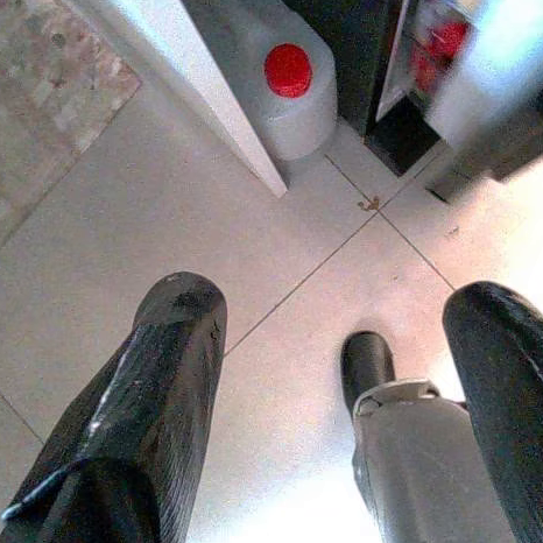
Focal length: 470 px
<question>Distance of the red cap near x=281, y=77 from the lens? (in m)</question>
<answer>approximately 0.445 meters</answer>
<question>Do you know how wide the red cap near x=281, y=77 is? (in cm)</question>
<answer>approximately 4.3 centimeters</answer>
